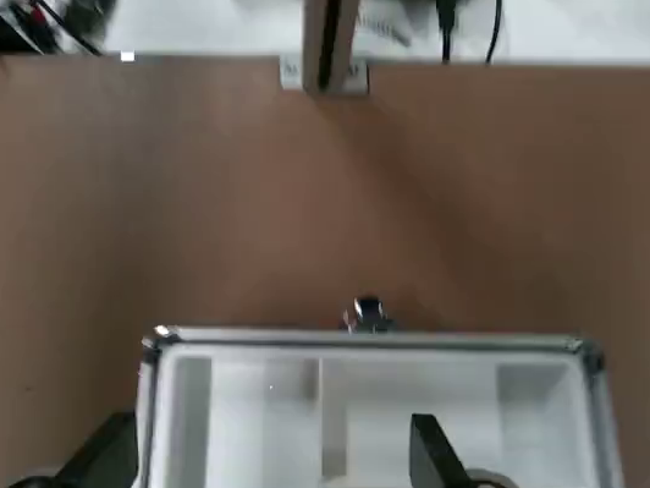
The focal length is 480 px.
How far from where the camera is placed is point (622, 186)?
435 mm

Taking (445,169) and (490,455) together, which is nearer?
(490,455)

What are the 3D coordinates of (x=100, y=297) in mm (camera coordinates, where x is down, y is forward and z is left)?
(43, 367, 179)

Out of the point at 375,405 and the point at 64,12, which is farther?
the point at 64,12

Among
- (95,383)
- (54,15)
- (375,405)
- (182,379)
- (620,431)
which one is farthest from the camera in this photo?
(54,15)

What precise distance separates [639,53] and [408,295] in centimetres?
34.7

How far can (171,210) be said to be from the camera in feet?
1.292

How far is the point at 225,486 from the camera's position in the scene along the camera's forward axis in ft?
0.881

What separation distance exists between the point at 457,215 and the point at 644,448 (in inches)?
9.01

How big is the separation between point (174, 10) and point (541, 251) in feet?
1.347

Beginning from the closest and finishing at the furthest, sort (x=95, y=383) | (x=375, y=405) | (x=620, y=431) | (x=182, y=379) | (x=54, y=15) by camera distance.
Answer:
(x=182, y=379), (x=375, y=405), (x=95, y=383), (x=620, y=431), (x=54, y=15)

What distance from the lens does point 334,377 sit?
0.270m

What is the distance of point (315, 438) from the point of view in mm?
273

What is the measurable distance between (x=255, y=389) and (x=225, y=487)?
0.059 metres

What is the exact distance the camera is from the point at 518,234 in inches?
16.26

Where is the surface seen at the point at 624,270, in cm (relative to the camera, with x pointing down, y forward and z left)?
(2.3, 41.0, -25.3)

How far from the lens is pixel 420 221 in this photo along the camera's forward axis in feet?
1.342

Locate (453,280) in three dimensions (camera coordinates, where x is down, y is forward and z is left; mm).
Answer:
(31, 395, -106)

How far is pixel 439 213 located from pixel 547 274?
4.06 inches

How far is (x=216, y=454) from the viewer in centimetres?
27.2

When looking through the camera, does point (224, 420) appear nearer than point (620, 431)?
Yes

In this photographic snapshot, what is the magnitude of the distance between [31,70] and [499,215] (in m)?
0.440

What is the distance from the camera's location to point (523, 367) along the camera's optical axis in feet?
0.928
